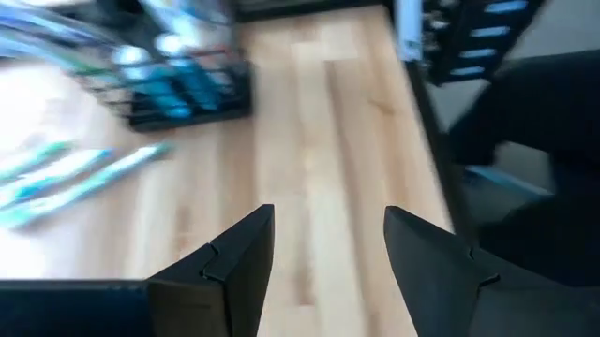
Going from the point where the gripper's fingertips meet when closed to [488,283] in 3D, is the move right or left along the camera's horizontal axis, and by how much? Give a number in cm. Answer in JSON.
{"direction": "right", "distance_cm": 2.6}

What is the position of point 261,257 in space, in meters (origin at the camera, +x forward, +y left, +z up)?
(0.087, 0.012, -0.025)

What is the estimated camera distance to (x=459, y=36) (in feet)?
1.490

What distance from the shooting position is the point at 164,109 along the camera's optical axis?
33.3 cm

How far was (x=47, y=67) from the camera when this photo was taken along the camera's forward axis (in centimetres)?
41.6

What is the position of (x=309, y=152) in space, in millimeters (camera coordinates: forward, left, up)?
(332, -9, 21)

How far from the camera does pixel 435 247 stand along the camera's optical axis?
7.3 cm

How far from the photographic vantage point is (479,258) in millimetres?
68

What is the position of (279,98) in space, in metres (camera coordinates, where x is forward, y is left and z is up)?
(0.363, 0.026, 0.087)

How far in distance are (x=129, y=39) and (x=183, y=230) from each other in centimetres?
19.0

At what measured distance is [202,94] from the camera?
0.321 m

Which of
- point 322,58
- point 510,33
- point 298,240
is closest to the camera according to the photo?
point 298,240

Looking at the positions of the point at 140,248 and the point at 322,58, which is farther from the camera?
the point at 322,58

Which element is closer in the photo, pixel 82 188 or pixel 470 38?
pixel 82 188

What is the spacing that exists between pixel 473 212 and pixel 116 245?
367 millimetres

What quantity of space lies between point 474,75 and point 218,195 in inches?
19.17

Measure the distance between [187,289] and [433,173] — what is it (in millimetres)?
308

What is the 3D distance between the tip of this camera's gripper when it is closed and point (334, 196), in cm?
20.1

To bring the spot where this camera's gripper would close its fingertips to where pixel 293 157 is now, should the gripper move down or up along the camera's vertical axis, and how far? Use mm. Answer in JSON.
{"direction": "up", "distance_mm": 34}

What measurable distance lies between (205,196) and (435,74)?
1.454 feet

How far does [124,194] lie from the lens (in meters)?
0.328

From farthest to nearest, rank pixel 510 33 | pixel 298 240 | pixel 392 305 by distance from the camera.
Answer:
pixel 510 33
pixel 298 240
pixel 392 305

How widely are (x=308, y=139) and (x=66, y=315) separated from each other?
31.0cm

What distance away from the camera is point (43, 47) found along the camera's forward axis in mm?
254

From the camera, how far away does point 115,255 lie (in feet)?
0.989

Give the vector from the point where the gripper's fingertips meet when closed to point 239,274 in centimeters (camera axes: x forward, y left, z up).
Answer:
(-4.2, 2.4, -0.4)

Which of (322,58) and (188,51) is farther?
(322,58)
